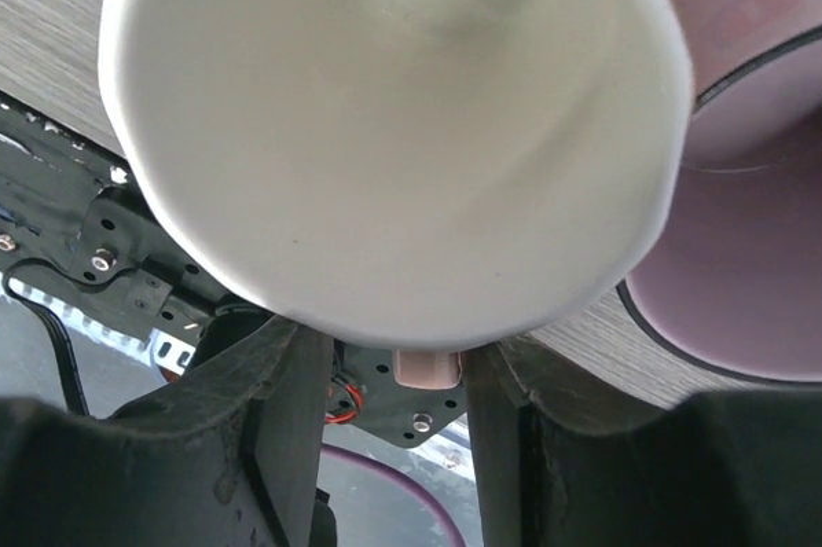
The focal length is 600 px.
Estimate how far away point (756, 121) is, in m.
0.180
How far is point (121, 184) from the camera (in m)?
0.254
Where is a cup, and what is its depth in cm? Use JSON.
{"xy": [395, 73], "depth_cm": 12.0}
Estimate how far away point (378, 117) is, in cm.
11.7
